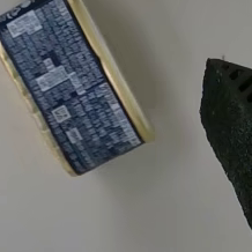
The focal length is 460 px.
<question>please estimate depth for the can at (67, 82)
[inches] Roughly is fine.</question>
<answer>9 in</answer>
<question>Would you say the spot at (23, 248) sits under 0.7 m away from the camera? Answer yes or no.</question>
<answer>Yes</answer>
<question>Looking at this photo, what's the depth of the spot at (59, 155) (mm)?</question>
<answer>232 mm</answer>
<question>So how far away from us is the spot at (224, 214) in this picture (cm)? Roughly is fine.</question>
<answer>30 cm</answer>
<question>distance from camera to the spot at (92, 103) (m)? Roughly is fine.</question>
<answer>0.23 m</answer>
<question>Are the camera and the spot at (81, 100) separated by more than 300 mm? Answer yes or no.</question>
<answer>No</answer>
